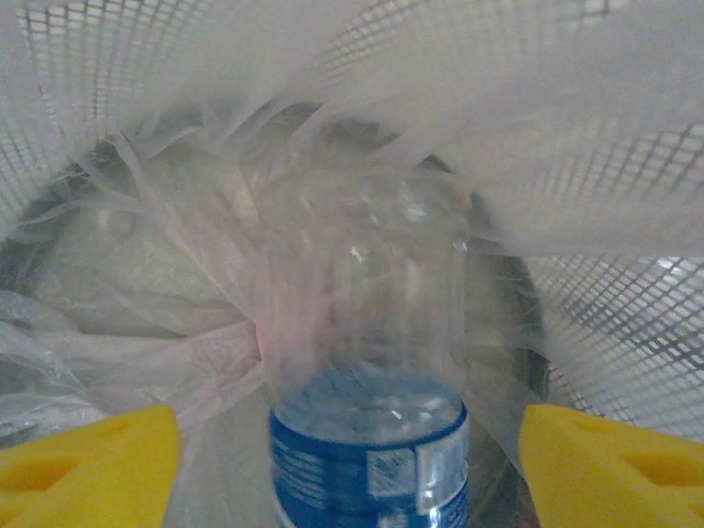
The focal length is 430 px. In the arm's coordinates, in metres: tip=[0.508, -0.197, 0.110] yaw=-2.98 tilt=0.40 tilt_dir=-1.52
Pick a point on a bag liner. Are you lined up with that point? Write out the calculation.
Bag liner: pixel (164, 275)
Spot straight below the gripper: (338, 342)
Error right in the image: about -0.068 m
Error up in the image: about 0.028 m
Image right, in the arm's axes = (cos(yaw), sin(yaw)) = (cos(-2.98), sin(-2.98)) = (-0.987, -0.161)
Image up, in the arm's axes = (-sin(yaw), cos(yaw)) = (0.161, -0.987)
Move = error right * image right + error up * image up = -0.068 * (-0.987, -0.161) + 0.028 * (0.161, -0.987) = (0.072, -0.017) m
New position = tip + move = (0.508, -0.197) + (0.072, -0.017) = (0.580, -0.214) m
Distance to move = sqrt(0.072^2 + (-0.017)^2) = 0.074 m
Lined up (within 0.02 m)? 0.074 >= 0.02, so no
